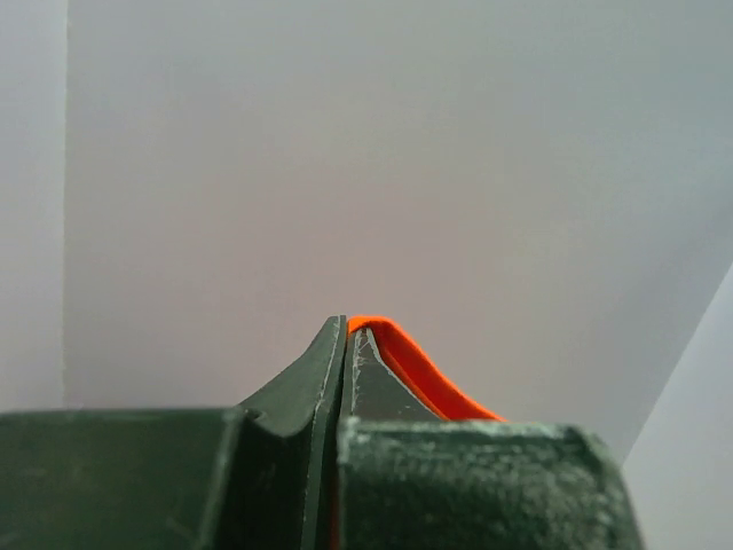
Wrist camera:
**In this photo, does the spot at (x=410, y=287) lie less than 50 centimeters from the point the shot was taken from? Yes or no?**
No

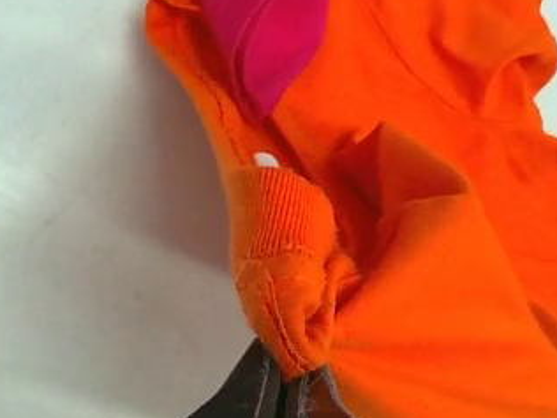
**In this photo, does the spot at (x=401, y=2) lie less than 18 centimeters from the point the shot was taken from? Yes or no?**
No

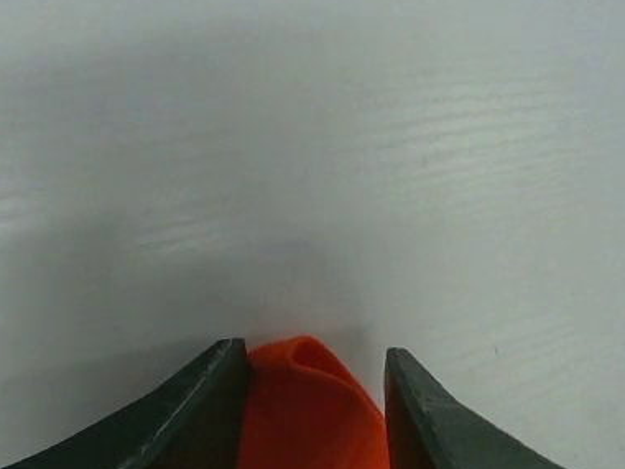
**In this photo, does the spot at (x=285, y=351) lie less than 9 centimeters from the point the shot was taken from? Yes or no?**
No

